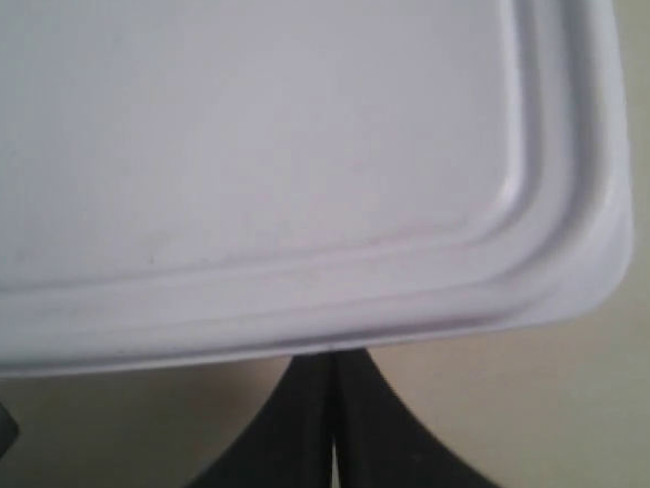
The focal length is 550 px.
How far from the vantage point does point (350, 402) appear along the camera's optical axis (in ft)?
0.292

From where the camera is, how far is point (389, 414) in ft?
0.281

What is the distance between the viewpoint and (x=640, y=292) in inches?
5.42

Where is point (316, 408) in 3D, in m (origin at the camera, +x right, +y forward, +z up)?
(-0.001, 0.088, -0.026)

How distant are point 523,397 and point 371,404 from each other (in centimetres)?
7.0

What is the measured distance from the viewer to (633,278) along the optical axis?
139 millimetres

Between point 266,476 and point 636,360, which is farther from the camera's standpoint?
point 636,360

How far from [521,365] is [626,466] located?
0.103 ft

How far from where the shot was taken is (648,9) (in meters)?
0.150

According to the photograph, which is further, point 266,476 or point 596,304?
point 596,304

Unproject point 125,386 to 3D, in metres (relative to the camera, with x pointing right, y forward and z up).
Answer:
(-0.064, 0.178, -0.045)

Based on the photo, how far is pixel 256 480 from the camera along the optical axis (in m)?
0.068

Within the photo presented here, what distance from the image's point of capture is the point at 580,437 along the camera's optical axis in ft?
0.445

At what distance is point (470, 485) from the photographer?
0.066 meters

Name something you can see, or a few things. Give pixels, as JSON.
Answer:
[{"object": "lid", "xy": [249, 125]}]

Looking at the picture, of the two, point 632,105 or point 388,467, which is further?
point 632,105

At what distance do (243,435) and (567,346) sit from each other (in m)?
0.094
